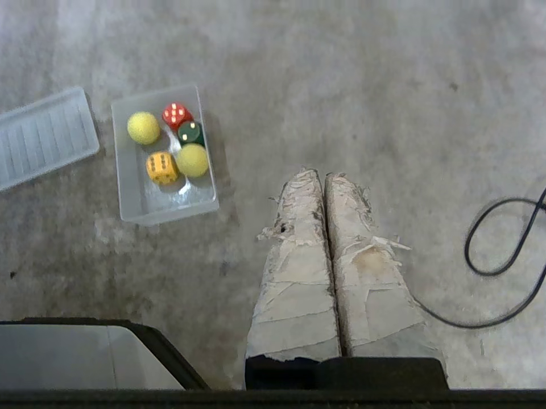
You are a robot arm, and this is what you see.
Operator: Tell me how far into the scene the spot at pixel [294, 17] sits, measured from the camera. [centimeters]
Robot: Estimated at 89.2 centimeters.
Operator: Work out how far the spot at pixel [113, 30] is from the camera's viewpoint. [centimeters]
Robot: Maybe 92.4 centimeters.
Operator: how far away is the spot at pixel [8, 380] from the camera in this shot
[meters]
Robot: Maybe 0.436 meters.
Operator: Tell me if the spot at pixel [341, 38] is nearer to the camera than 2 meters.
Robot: yes
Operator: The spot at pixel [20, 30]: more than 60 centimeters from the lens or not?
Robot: yes
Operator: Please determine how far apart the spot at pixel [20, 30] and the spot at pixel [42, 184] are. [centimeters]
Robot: Looks like 45.0 centimeters.
